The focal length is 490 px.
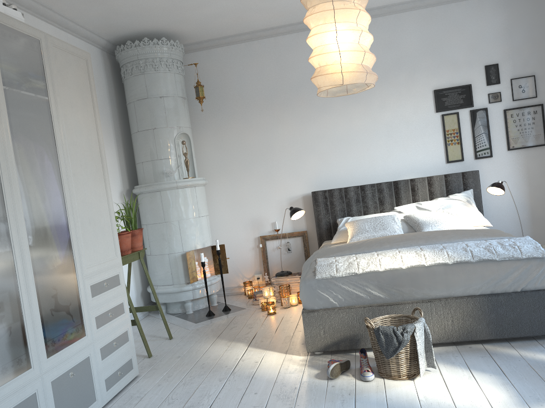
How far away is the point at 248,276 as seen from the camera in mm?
5530

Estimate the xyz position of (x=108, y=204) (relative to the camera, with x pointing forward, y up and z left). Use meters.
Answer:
(3.21, 0.00, 1.07)

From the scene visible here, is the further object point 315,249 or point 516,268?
point 315,249

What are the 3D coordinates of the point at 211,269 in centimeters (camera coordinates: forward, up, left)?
(516, -69, 64)

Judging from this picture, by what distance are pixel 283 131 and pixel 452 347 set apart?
9.95ft

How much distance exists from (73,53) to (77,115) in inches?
15.5

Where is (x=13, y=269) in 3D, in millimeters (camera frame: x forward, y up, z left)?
(3200, -431, 1694)

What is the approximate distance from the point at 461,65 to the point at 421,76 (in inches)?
15.7

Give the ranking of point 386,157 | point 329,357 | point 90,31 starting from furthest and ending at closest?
point 386,157 → point 90,31 → point 329,357

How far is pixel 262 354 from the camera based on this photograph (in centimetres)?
341

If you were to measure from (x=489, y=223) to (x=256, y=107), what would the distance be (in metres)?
2.65

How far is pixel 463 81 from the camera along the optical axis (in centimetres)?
504

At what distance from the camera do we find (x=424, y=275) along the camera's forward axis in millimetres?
3066

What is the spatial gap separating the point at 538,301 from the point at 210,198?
3526 millimetres

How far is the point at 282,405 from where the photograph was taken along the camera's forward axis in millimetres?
2579

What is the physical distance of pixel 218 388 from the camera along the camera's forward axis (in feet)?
9.53

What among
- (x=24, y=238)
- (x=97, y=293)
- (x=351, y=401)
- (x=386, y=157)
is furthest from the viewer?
(x=386, y=157)

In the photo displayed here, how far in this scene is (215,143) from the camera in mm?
5507

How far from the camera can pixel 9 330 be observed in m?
2.92

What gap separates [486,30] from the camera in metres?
4.98

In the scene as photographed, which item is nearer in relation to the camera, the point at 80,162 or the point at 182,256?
the point at 80,162

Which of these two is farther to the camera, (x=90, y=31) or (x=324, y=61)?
(x=90, y=31)

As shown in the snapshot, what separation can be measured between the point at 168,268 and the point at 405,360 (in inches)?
111
